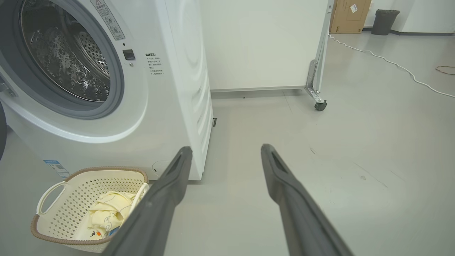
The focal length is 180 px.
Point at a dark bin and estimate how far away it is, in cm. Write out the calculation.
Location: (385, 21)
Edges: (374, 19), (392, 24)
Apparent span = √((392 - 374)² + (24 - 19)²) = 19 px
Real span ≈ 23.8 cm
Distance from the camera = focal length · real span / apparent span = 180 · 23.8 / 19 = 225.5 cm
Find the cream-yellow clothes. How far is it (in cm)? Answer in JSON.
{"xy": [106, 213], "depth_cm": 47.0}
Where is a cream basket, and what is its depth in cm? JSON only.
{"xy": [57, 213], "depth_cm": 48.2}
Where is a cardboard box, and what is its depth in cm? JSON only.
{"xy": [350, 16], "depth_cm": 227.6}
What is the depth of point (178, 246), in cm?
48.7
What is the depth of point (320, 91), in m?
1.13
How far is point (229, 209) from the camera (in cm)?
56.0
